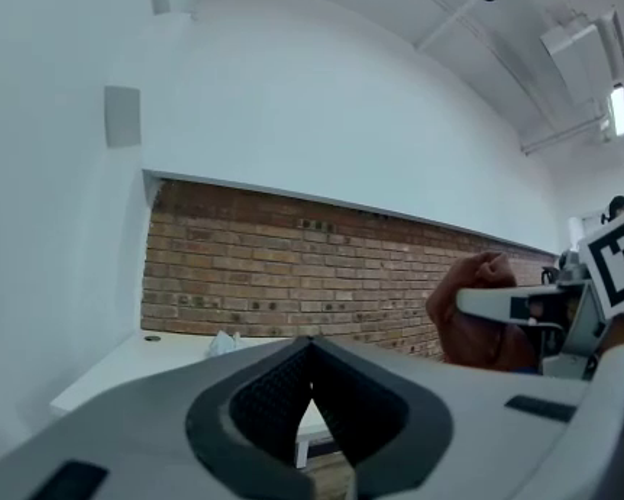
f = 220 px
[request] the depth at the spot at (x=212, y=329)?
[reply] about 94.1 cm
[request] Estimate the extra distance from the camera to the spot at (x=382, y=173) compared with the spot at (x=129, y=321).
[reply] about 43.0 cm
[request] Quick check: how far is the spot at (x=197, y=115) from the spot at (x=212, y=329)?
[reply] about 99.6 cm
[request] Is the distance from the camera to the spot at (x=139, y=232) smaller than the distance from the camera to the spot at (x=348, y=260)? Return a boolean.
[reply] true
